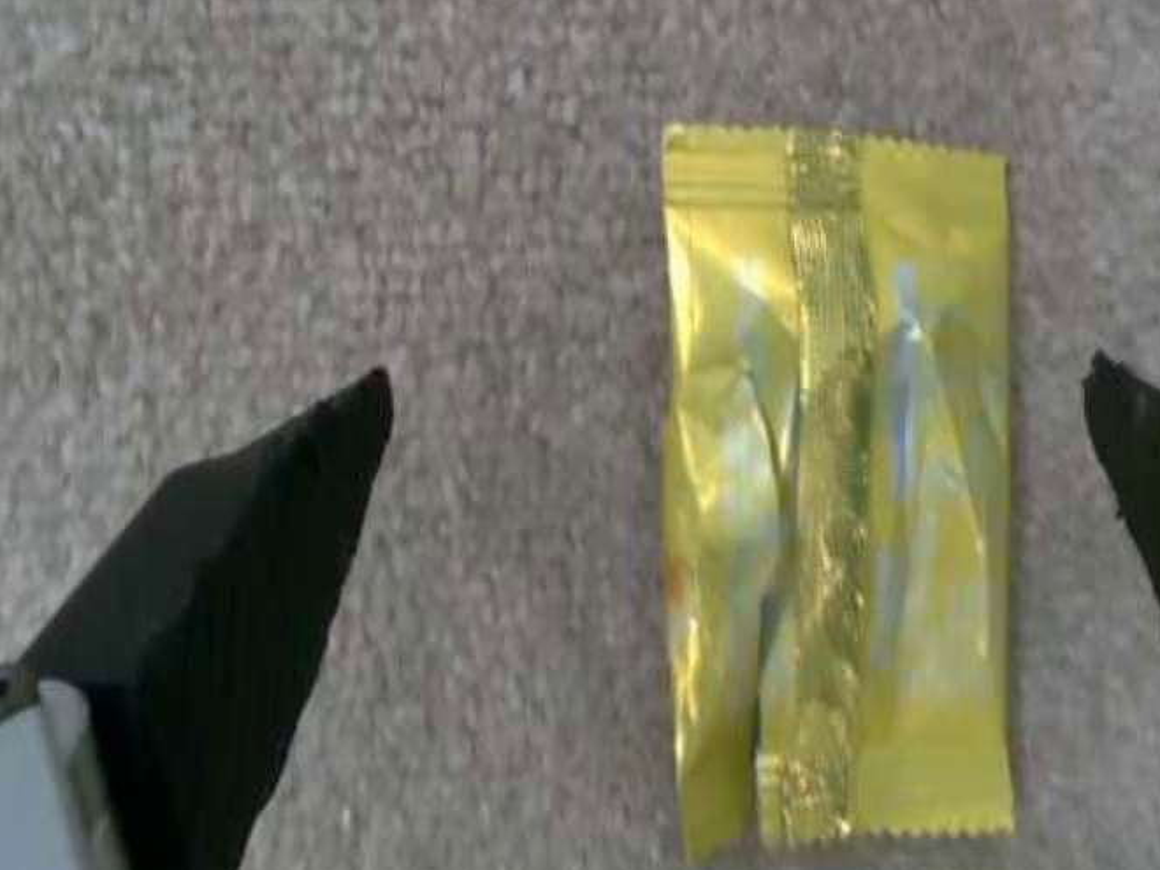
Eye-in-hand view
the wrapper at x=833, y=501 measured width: 6 centimeters
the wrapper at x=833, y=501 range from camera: 14 centimeters
